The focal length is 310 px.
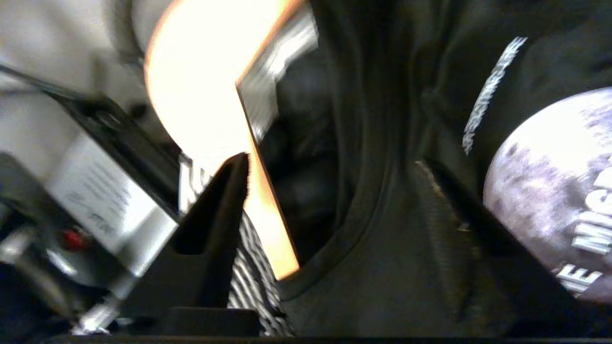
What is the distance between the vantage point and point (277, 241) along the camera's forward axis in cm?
19.6

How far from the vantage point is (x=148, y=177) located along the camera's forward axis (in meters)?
0.369

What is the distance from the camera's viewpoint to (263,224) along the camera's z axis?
0.190 metres
